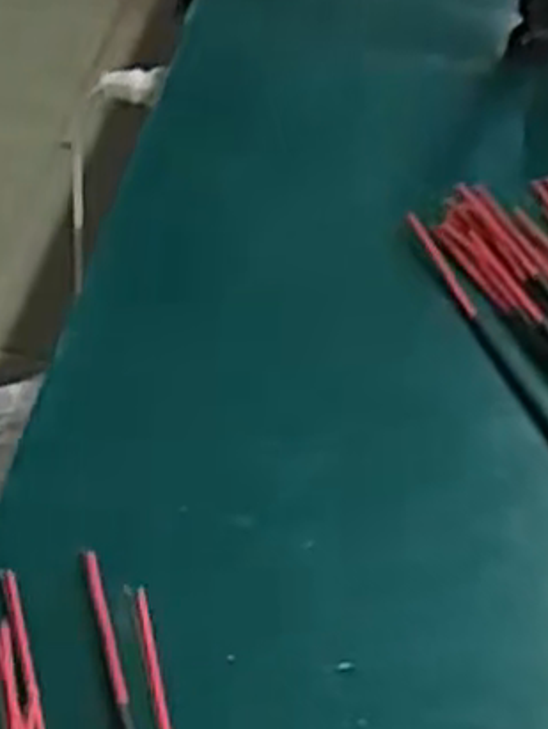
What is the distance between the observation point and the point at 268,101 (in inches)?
19.65

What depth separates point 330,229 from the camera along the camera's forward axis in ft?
1.479

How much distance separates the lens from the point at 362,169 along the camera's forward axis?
47.4 centimetres

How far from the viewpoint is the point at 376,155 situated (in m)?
0.479

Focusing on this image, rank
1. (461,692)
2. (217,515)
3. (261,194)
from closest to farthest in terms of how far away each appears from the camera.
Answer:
(461,692) → (217,515) → (261,194)

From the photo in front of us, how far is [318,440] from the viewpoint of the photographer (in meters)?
0.380

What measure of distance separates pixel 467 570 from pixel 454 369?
0.077m

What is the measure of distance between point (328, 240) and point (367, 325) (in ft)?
0.156

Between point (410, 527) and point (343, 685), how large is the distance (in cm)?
5.6

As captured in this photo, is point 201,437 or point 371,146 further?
point 371,146

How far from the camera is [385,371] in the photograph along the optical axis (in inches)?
15.62

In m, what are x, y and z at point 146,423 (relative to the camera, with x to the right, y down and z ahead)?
(-0.038, 0.018, 0.384)

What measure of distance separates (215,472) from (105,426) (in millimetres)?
38

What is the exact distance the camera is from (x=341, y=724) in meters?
0.309

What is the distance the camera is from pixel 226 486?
1.201 feet

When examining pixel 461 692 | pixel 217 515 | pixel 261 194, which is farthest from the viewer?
pixel 261 194

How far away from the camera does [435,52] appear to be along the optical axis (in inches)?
20.21

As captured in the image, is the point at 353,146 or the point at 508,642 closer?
the point at 508,642

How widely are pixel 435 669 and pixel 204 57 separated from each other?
0.964ft

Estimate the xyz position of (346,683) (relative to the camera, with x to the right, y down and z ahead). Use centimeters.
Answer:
(1.9, 8.2, 31.8)

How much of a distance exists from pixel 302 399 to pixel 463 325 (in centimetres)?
6.0

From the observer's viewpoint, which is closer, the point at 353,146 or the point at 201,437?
the point at 201,437

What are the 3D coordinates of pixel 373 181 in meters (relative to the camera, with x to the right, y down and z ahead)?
(0.036, -0.065, 0.470)
